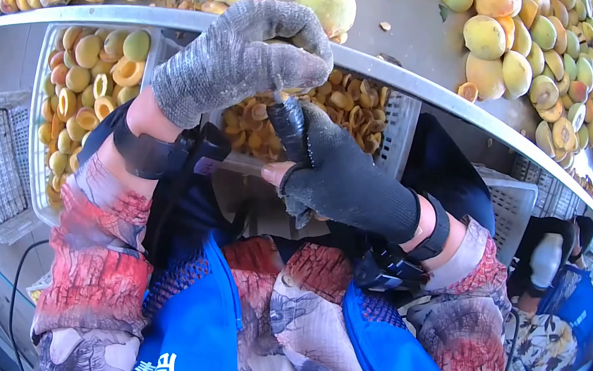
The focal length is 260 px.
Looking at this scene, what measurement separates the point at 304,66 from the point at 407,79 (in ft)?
0.450

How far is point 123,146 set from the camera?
15.2 centimetres

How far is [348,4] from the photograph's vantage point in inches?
8.25

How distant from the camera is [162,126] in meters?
0.149

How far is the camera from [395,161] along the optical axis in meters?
0.442

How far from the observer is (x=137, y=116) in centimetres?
14.2

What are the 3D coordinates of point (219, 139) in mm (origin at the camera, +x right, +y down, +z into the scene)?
(-66, -39, 210)

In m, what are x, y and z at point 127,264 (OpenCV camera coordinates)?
(-0.144, 0.075, 0.180)

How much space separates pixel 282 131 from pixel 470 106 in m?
0.216

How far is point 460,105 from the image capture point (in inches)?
8.89

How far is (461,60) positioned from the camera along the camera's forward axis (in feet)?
0.837

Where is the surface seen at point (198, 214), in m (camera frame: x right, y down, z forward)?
(-0.125, 0.040, 0.312)

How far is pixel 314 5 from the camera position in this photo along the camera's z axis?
7.97 inches

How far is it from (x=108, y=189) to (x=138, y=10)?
7.14 inches

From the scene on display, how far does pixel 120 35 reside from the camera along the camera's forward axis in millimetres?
319

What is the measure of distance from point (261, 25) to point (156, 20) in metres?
0.141
